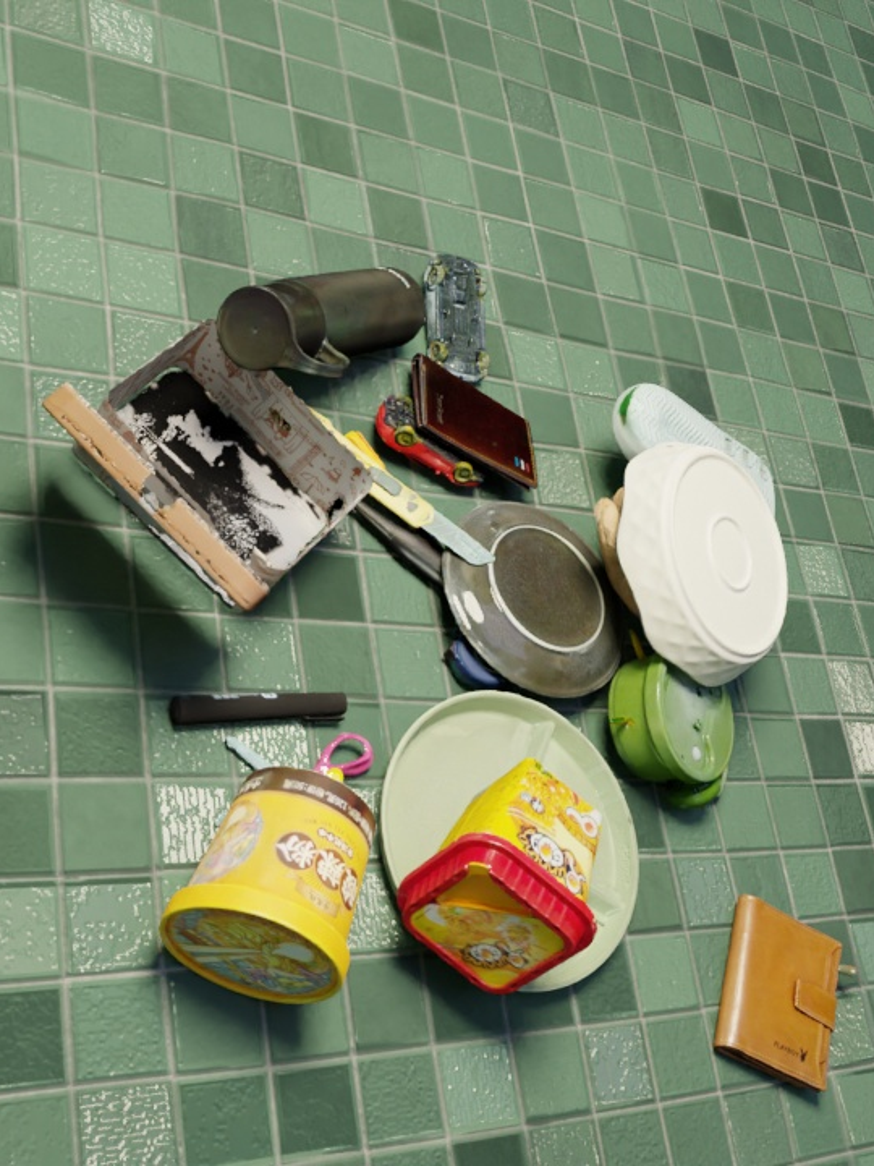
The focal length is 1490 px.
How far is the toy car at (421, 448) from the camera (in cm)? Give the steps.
Opposite edges: (385, 398), (472, 488)
Actual span across the line of sight ≈ 10.3 cm
Span in pixels = √((472 − 385)² + (488 − 398)²) = 125 px
Depth = focal length × actual span ÷ span in pixels = 1490 × 10.3 ÷ 125 = 122.8 cm
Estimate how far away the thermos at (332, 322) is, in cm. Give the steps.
Opposite edges: (216, 338), (425, 311)
Actual span across the line of sight ≈ 16.1 cm
Span in pixels = √((425 − 216)² + (338 − 311)²) = 211 px
Depth = focal length × actual span ÷ span in pixels = 1490 × 16.1 ÷ 211 = 113.7 cm
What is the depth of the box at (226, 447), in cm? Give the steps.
Opposite edges: (60, 384), (269, 593)
Actual span across the line of sight ≈ 20.3 cm
Span in pixels = √((269 − 60)² + (593 − 384)²) = 296 px
Depth = focal length × actual span ÷ span in pixels = 1490 × 20.3 ÷ 296 = 102.2 cm
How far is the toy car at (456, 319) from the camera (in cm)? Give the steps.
Opposite edges: (449, 254), (460, 378)
Actual span across the line of sight ≈ 11.0 cm
Span in pixels = √((460 − 449)² + (378 − 254)²) = 124 px
Depth = focal length × actual span ÷ span in pixels = 1490 × 11.0 ÷ 124 = 132.2 cm
